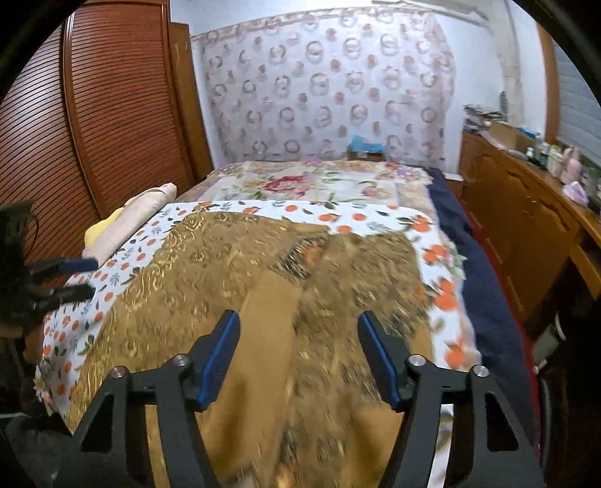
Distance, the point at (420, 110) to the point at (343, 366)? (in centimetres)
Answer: 198.5
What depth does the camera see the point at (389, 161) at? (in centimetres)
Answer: 176.0
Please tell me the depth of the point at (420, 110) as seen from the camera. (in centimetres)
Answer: 140.7
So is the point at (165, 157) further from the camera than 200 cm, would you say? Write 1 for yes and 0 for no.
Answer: 0
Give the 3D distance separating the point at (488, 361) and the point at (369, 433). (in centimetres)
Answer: 40.9
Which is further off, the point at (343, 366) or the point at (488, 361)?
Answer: point at (488, 361)
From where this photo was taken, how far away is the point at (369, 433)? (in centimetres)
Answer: 10.2
